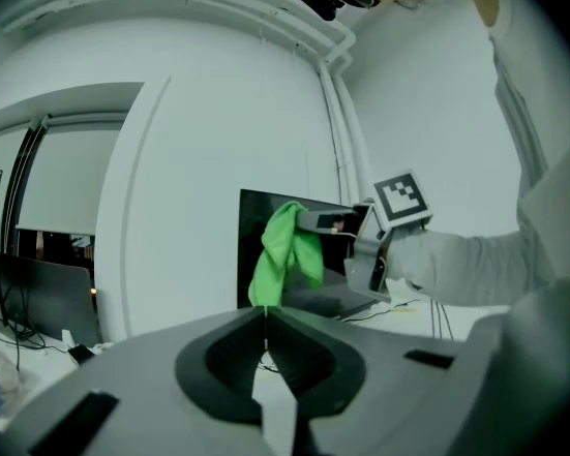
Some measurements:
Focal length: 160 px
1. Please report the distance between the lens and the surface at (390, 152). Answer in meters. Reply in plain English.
The surface at (390, 152) sits 0.926 meters from the camera.
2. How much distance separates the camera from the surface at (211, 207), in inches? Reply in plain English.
From the lens, the surface at (211, 207) is about 20.5 inches away.
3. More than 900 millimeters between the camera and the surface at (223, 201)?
no
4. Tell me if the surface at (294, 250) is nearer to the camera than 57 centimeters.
yes
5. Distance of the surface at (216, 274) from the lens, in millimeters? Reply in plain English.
The camera sees the surface at (216, 274) at a depth of 501 millimeters.
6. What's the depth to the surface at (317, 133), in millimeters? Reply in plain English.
Relative to the camera, the surface at (317, 133) sits at a depth of 895 millimeters.
